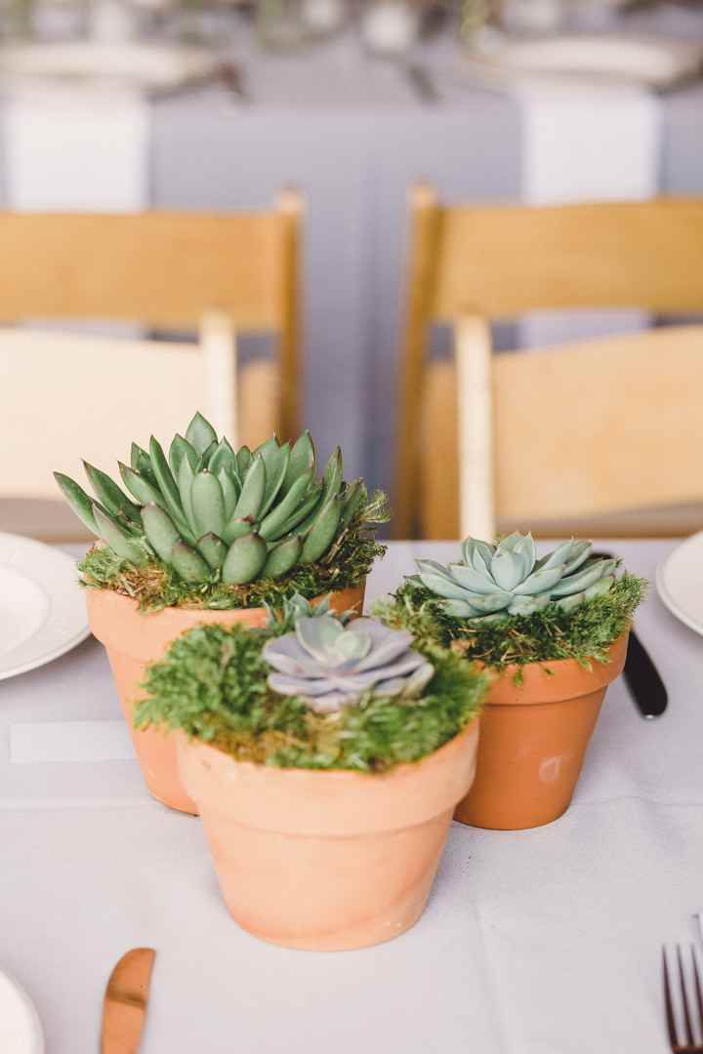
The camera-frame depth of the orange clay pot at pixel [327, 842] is 0.71m.
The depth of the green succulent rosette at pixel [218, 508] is 0.80m.
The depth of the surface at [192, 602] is 0.81m.
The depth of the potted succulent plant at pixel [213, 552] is 0.80m.
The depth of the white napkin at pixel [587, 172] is 2.21m.
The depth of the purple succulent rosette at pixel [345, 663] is 0.71m.
